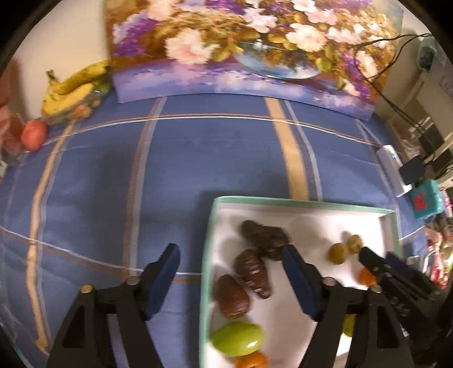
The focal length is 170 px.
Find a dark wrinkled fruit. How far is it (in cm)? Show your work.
Pixel: (249, 266)
Edges: (245, 283), (265, 266)
Size in pixels = √((265 - 245)² + (283 - 266)²) = 26 px
Actual size ≈ 2.3 cm
Depth = focal length × actual size / size in pixels = 170 × 2.3 / 26 = 15.0 cm
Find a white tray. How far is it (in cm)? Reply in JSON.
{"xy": [315, 225], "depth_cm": 19.6}
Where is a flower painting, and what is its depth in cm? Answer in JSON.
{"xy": [208, 61], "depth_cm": 22.4}
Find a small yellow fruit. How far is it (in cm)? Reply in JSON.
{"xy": [339, 252], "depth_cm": 16.7}
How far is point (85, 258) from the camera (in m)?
0.15
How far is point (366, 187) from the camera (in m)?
0.23
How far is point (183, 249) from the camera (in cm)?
17.5
